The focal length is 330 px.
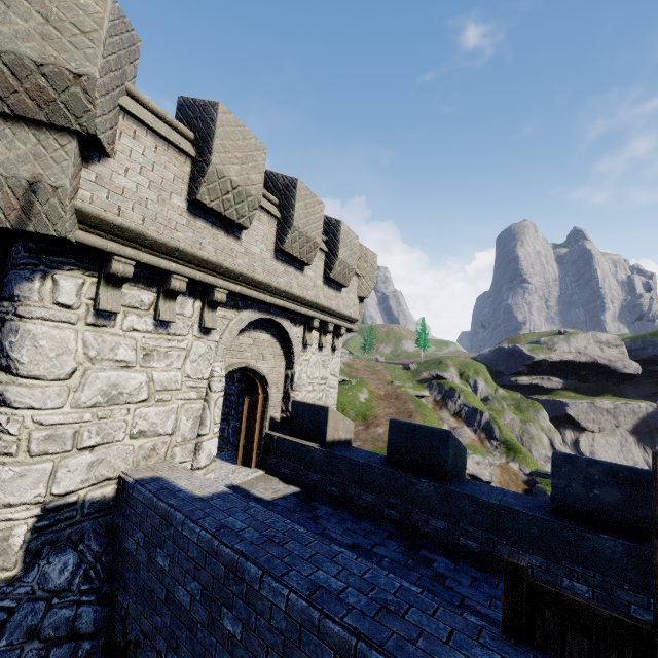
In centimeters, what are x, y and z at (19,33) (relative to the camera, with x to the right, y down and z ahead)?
(-359, -342, 381)

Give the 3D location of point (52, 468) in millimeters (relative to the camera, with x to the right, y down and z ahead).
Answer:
(-3910, 1973, 4660)

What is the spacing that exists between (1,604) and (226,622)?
3.18m

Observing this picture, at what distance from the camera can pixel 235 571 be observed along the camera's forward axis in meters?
3.50

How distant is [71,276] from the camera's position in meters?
4.77

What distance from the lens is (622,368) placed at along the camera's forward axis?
2430 inches

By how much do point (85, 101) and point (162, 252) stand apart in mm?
2146

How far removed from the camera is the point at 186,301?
257 inches

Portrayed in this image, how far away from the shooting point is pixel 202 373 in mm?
6914

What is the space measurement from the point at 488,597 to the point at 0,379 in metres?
7.45

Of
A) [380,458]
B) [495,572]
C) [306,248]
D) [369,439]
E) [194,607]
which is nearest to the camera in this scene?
[194,607]

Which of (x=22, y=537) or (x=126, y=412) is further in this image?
(x=126, y=412)

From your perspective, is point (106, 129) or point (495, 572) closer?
point (106, 129)

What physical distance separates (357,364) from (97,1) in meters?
71.1

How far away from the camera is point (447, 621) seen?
2.86m

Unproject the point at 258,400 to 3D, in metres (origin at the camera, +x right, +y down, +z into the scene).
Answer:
(-1.97, 2.00, 9.20)

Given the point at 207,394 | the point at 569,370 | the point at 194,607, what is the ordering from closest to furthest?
the point at 194,607
the point at 207,394
the point at 569,370

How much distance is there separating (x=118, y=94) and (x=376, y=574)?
6.97 m

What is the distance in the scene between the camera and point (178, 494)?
485cm

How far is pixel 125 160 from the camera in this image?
4.92 metres

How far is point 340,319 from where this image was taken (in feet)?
38.7

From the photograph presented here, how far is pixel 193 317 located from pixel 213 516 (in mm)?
3804

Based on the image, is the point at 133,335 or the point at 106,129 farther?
the point at 133,335
